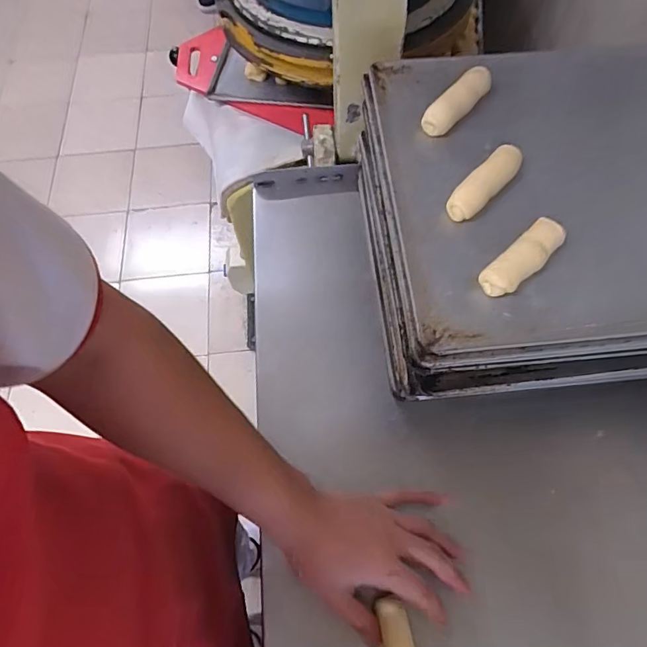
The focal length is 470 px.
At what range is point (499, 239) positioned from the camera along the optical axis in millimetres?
414

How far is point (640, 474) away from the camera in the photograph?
0.477 metres

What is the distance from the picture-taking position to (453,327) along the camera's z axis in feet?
1.235

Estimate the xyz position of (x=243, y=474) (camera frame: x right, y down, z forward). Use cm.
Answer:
(-6.4, 12.0, 37.0)

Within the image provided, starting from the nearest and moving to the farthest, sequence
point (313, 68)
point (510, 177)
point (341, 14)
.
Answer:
point (510, 177)
point (341, 14)
point (313, 68)

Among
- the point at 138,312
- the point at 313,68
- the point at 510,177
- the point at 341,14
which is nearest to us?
the point at 138,312

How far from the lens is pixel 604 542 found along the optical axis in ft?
1.502

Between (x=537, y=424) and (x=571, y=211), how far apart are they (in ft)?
0.736

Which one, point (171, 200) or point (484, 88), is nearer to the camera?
point (484, 88)

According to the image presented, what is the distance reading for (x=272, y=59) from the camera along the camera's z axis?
2.218 ft

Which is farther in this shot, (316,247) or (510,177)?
(316,247)

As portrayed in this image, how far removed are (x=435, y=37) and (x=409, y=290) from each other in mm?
489

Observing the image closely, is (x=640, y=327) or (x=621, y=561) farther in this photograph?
(x=621, y=561)

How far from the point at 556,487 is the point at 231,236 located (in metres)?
1.364

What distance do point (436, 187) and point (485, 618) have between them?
0.412 m

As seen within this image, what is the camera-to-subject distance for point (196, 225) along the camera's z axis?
5.501ft

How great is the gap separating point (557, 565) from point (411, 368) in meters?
0.257

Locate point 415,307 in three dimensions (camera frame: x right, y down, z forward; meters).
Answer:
(0.075, -0.013, 0.382)

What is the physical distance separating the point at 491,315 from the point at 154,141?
1.830 meters

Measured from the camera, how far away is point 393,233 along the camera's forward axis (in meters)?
0.421

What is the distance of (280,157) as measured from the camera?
2.465 feet

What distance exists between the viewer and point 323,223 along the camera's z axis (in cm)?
64.1

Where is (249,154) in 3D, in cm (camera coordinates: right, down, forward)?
(-12.6, -28.6, 78.7)
